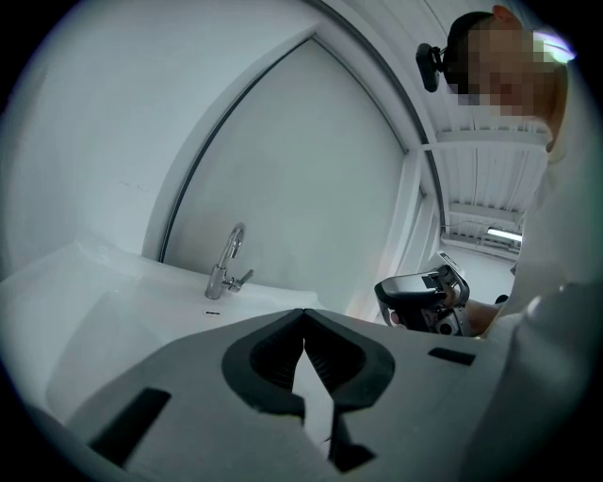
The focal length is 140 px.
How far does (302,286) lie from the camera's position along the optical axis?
0.855m

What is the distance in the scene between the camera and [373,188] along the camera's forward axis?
1064 millimetres

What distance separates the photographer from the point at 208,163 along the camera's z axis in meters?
0.478

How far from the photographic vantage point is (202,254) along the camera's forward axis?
0.531 meters

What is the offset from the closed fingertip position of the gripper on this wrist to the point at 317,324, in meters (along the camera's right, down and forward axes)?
(0.002, 0.002, -0.024)

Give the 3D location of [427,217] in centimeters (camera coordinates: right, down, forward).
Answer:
(190.6, -34.6, 174.0)

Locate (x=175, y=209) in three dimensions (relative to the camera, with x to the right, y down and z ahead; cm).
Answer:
(-49.9, -12.3, 44.5)

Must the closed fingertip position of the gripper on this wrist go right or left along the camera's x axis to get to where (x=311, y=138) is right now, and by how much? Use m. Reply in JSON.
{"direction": "right", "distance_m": 0.044}

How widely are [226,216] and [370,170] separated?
3.556 ft

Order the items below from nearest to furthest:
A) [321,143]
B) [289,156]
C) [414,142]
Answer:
1. [289,156]
2. [321,143]
3. [414,142]

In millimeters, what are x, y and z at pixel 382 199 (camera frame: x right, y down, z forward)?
(736, -379, 1166)

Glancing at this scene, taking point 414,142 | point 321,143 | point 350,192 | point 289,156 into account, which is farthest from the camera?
point 414,142

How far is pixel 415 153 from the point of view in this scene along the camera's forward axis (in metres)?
1.209

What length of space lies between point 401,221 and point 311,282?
3.508 ft

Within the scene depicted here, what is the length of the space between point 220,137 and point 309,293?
2.809ft

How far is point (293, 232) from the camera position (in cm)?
74.9

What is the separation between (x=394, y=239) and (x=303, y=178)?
106.5 cm

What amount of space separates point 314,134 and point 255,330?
2.998 feet

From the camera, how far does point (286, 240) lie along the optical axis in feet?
2.419

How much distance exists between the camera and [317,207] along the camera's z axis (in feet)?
2.625

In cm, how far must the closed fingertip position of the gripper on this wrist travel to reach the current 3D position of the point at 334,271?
91.4

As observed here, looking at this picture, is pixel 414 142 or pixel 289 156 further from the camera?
pixel 414 142

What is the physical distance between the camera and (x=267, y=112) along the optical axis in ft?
1.786

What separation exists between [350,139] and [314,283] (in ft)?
3.375

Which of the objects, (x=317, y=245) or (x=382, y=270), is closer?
(x=317, y=245)

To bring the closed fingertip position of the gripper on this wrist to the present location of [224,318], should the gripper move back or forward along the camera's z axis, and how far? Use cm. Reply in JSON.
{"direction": "forward", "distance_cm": 26.8}

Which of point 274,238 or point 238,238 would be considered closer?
point 238,238
